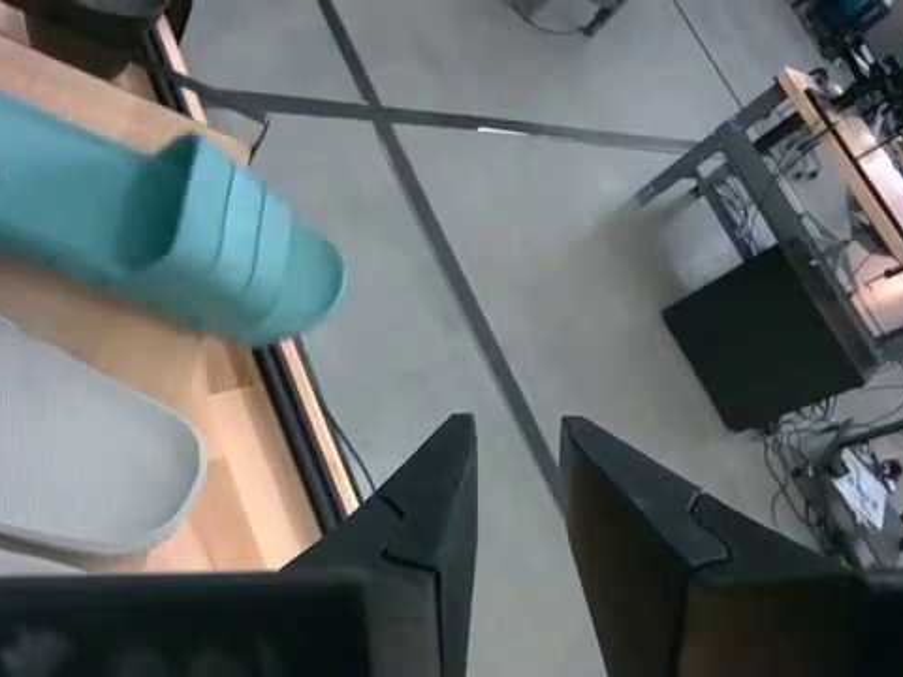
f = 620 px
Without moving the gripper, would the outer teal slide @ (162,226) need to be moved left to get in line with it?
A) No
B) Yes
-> A) No
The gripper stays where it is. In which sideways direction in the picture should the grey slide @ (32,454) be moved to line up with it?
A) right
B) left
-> A) right
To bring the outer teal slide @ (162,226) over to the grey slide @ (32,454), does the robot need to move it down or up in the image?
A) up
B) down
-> B) down
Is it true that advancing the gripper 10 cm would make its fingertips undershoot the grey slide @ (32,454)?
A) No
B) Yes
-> B) Yes
